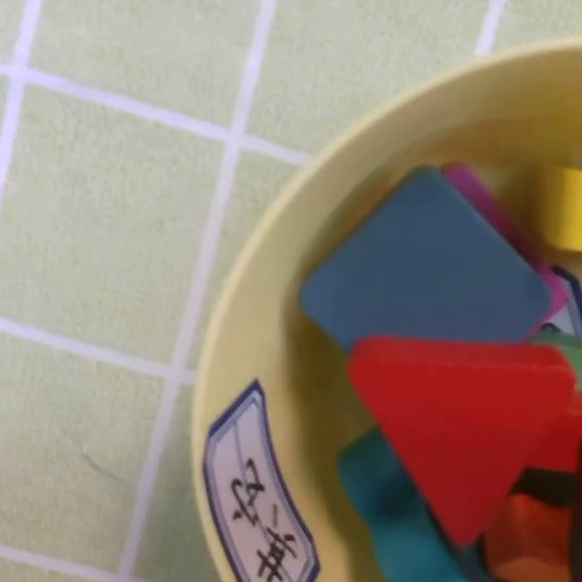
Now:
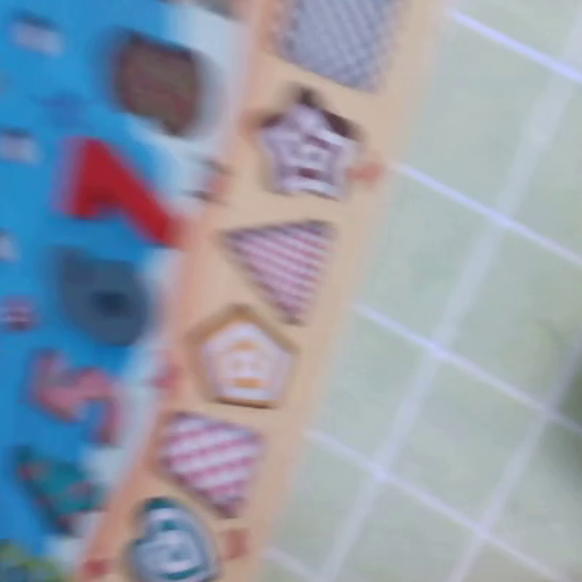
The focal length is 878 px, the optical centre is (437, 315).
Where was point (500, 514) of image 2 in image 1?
out of view
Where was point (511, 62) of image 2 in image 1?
out of view
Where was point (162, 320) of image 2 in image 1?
out of view
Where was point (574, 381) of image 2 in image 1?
[152, 532]
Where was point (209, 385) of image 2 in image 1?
out of view
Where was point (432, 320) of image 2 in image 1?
out of view
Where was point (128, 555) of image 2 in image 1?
out of view
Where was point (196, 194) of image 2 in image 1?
out of view
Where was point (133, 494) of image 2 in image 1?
out of view
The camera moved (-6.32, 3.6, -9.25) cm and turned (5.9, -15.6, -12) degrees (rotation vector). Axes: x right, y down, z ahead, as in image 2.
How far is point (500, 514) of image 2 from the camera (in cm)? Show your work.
In image 1: out of view, so can't triangulate
Depth by eye ≈ 29.7 cm
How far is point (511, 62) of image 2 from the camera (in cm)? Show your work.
In image 1: out of view, so can't triangulate
Depth by eye ≈ 27.5 cm
